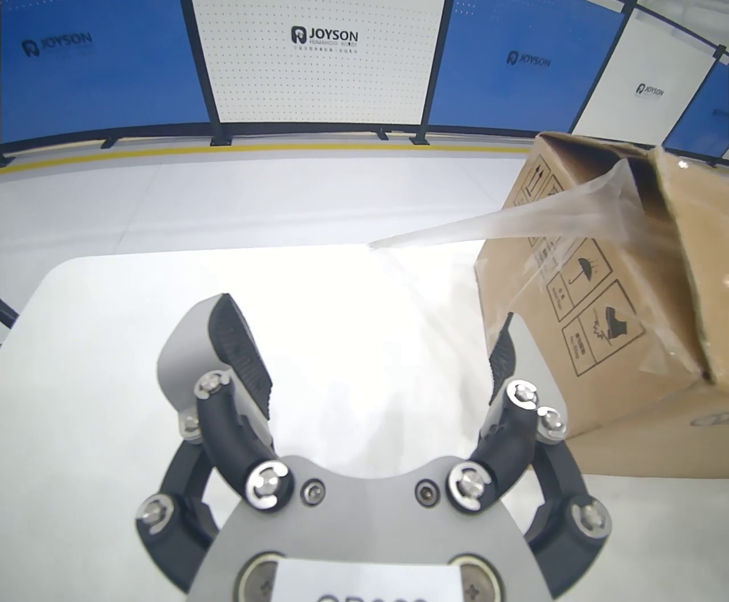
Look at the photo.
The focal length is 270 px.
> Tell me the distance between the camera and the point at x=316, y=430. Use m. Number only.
0.22
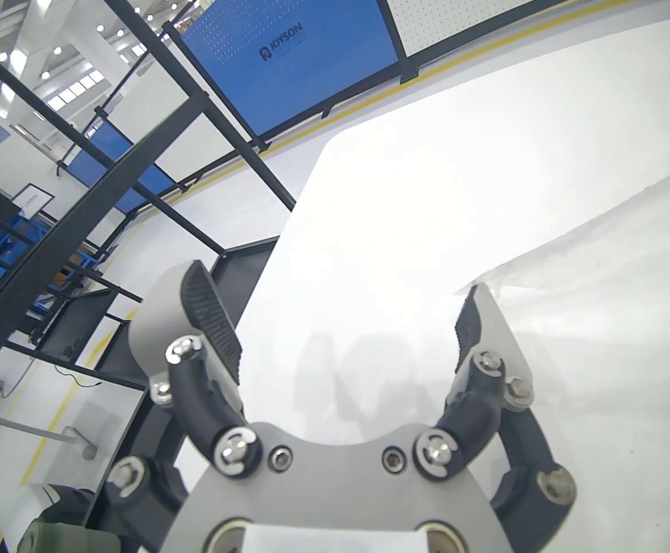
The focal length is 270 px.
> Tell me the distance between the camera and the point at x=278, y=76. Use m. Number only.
1.99
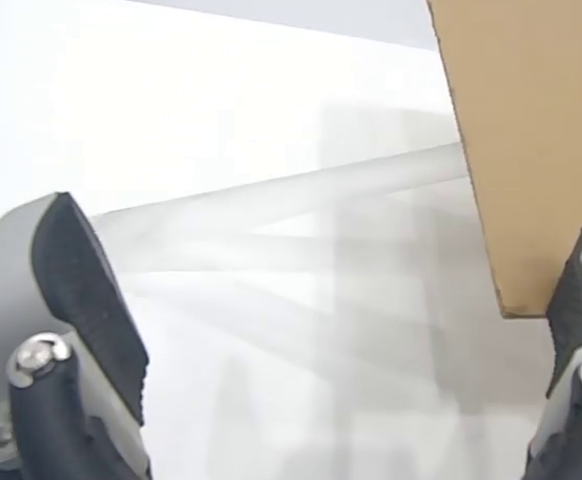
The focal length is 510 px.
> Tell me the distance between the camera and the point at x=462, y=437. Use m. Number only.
0.24
